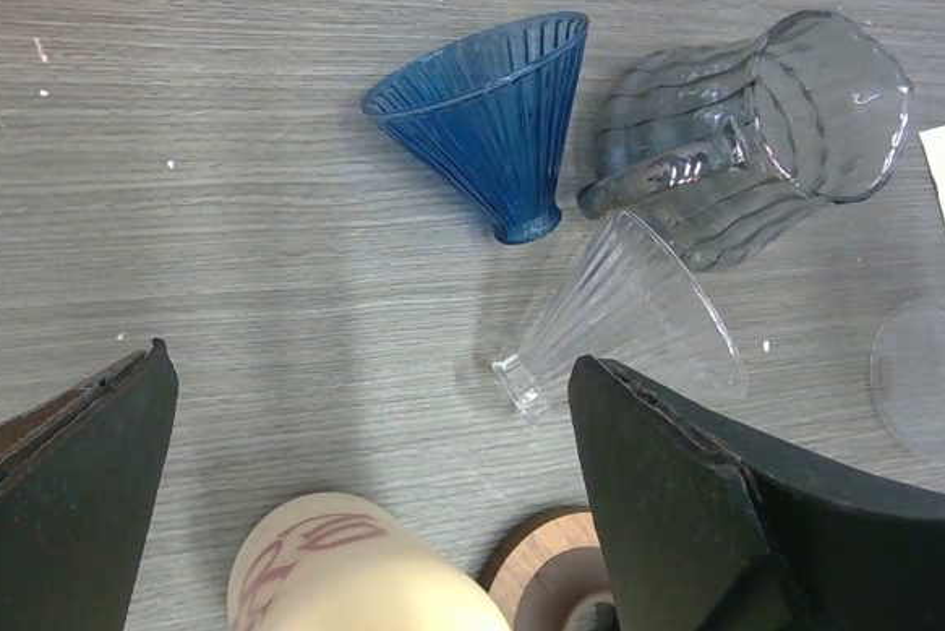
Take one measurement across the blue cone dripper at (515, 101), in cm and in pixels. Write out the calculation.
True size ≈ 7.7 cm
Edges: (446, 176), (588, 25)
Size in pixels = √((588 − 446)² + (176 − 25)²) = 207 px
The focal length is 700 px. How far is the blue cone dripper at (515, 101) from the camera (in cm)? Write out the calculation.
Depth = focal length × true size / size in pixels = 700 × 7.7 / 207 = 26.0 cm
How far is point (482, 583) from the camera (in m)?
0.303
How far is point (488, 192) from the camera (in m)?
0.288
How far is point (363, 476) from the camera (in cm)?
30.0
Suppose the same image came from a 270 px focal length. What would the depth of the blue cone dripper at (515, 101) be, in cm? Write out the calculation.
Depth = focal length × true size / size in pixels = 270 × 7.7 / 207 = 10.0 cm
